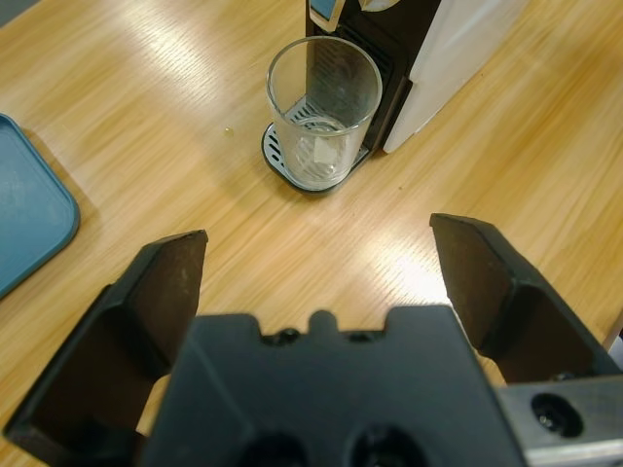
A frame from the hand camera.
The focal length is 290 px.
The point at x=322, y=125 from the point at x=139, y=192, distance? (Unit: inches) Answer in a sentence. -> The distance of the point at x=322, y=125 from the point at x=139, y=192 is about 7.1 in.
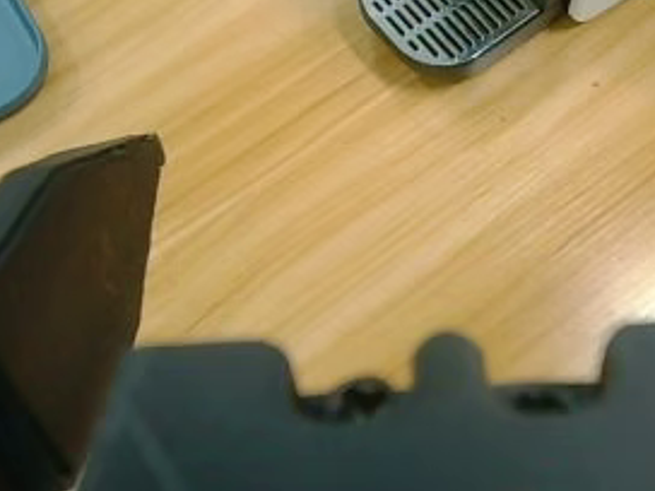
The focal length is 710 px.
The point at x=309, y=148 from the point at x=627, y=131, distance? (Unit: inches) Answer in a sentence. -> The distance of the point at x=309, y=148 from the point at x=627, y=131 is about 6.7 in.
